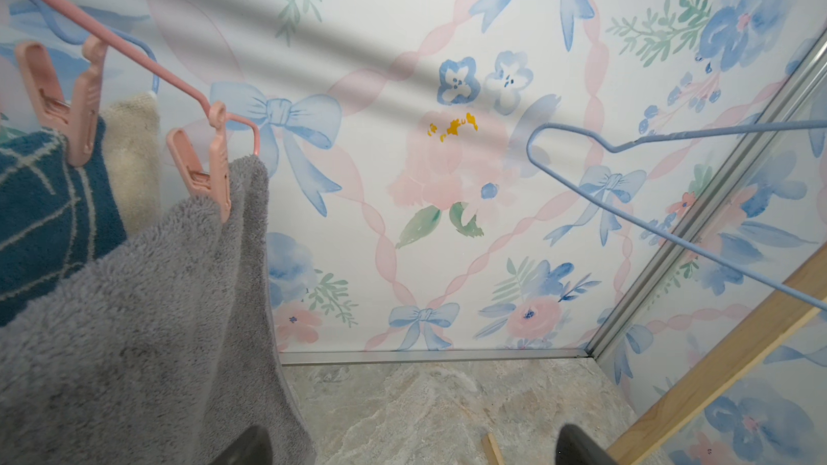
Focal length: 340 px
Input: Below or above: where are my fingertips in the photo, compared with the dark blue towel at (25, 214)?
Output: below
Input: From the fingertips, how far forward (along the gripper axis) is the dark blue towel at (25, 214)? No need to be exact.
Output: 9 centimetres
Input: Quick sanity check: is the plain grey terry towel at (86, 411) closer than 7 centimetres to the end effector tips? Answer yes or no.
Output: no
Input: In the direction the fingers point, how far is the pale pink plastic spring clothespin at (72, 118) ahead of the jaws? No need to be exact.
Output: 12 centimetres
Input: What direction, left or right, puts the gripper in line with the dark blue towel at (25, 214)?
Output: left
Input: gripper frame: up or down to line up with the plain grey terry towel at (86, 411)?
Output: down
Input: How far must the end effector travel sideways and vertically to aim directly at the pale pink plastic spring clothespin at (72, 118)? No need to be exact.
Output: 18 centimetres left and 6 centimetres up
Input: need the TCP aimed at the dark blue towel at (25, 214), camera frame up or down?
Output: up
